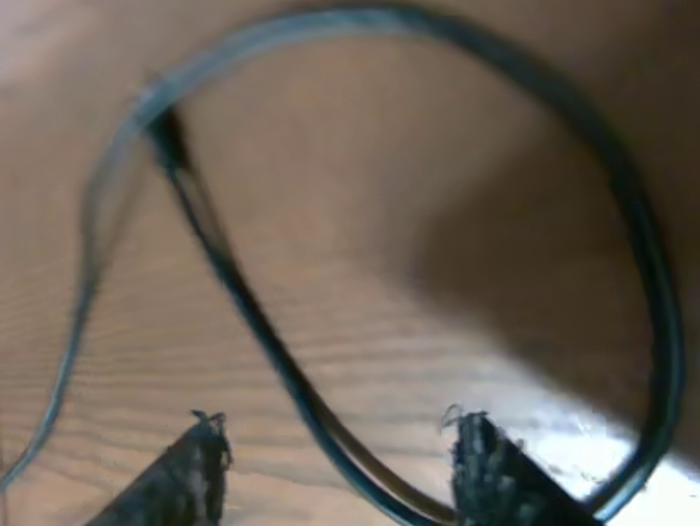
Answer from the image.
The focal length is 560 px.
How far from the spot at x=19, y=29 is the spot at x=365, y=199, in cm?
19.5 cm.
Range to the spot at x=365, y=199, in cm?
13.3 cm.
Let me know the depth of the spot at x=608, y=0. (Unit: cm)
9.8 cm.
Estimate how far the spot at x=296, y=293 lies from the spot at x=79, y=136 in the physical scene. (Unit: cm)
12.3 cm.
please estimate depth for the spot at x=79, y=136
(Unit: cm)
21.1 cm.
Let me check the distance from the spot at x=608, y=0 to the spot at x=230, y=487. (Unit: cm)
16.5 cm.
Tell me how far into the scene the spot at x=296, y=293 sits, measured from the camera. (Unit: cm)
15.0 cm.
